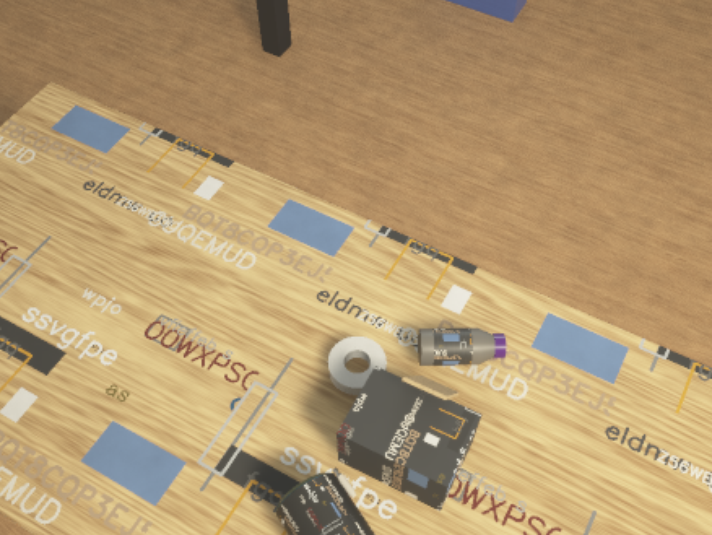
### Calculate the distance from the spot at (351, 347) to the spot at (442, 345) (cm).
11.0 cm

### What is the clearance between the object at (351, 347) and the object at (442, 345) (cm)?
4.0 cm

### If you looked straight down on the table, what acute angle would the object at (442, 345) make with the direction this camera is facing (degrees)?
89°

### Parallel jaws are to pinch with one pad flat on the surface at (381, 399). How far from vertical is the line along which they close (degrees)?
0°

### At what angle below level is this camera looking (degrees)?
54°

